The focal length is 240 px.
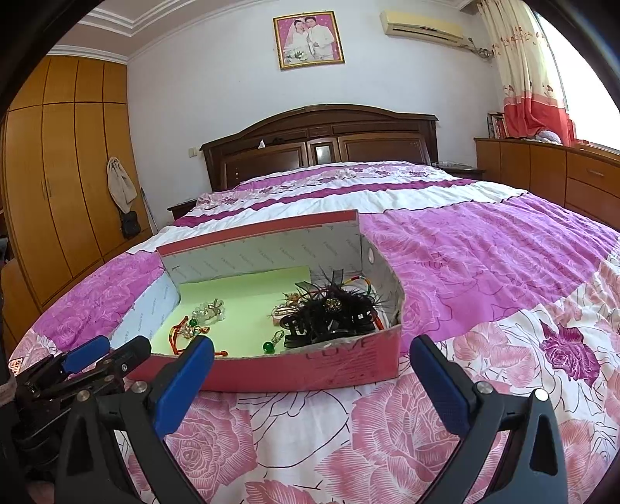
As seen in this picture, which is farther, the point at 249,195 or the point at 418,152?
the point at 418,152

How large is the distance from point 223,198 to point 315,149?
86.4cm

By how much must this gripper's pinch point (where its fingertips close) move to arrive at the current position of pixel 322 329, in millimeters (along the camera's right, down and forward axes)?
(7, 8, 42)

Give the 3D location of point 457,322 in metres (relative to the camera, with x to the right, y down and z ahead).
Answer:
(0.131, 0.047, 0.179)

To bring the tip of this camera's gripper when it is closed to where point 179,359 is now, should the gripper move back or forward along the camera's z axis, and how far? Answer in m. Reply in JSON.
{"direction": "back", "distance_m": 0.048}

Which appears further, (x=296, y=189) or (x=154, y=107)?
(x=154, y=107)

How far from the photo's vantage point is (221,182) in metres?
1.808

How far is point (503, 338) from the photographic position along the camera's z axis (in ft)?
0.483

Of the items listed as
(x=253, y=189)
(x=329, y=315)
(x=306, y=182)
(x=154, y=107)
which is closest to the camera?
(x=329, y=315)

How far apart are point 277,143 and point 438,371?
2.012 meters

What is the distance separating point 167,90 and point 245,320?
2.528 metres

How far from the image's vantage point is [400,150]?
164.9cm

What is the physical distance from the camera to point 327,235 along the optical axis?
26.6cm

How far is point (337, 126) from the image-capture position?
1.668 meters

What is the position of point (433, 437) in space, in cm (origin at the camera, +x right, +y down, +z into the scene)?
(7.3, 10.1, 10.1)

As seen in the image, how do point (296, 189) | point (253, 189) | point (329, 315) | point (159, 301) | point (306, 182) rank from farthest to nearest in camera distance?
point (253, 189) > point (306, 182) > point (296, 189) > point (159, 301) > point (329, 315)

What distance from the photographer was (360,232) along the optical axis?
264 millimetres

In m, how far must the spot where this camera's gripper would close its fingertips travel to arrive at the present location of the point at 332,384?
0.051

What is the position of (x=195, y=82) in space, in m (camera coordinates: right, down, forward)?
(-1.055, -1.706, 1.471)

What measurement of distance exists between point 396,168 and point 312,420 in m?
1.490

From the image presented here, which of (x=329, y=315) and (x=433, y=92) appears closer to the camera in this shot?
(x=329, y=315)

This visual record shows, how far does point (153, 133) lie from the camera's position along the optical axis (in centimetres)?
166.6

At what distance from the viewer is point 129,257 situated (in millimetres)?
555

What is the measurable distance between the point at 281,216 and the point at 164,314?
0.419 metres

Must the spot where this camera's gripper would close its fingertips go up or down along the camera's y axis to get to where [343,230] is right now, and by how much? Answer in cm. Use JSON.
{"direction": "up", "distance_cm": 8.0}

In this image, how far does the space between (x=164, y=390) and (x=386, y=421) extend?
0.420ft

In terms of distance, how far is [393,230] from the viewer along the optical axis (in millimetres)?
386
